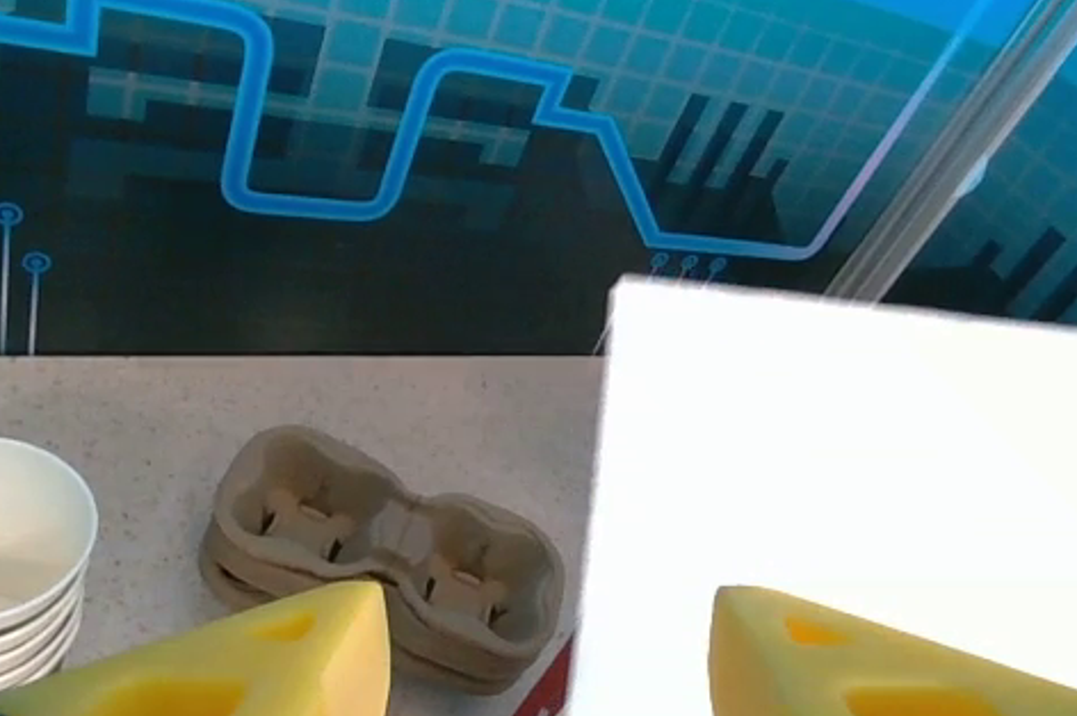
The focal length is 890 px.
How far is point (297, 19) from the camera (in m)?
0.562
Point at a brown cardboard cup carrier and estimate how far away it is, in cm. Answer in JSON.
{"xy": [389, 555], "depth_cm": 52.0}
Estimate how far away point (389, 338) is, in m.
0.779
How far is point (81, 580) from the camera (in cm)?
37.4
